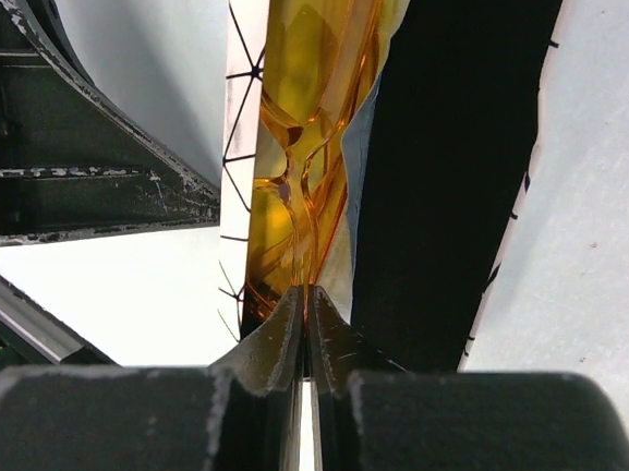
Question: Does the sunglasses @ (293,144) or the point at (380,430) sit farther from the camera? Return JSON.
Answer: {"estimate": "sunglasses @ (293,144)"}

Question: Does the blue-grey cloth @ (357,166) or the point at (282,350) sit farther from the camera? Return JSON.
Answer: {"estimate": "blue-grey cloth @ (357,166)"}

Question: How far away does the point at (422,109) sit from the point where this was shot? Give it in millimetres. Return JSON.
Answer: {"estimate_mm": 139}

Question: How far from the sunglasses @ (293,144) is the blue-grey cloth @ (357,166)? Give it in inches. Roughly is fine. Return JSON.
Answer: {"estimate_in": 1}

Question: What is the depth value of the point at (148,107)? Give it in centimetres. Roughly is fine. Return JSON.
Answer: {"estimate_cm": 20}

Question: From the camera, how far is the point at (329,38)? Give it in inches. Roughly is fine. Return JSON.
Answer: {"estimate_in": 6}

